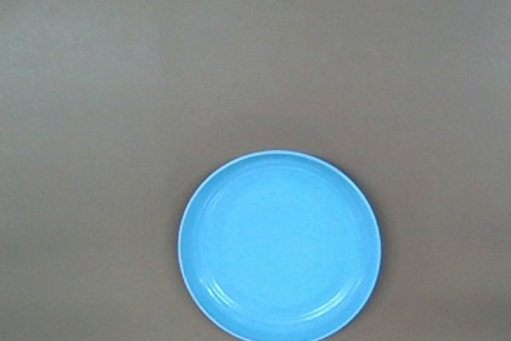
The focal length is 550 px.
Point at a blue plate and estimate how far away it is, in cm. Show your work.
Pixel: (279, 244)
Edge pixels: (179, 248), (380, 248)
Size in pixels = 380 − 179 = 201 px
Physical size ≈ 20.0 cm
Distance from the camera = focal length × physical size / size in pixels = 550 × 20.0 / 201 = 54.7 cm
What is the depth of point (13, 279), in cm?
58.2
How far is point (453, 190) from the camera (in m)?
0.541
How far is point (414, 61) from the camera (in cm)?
51.6
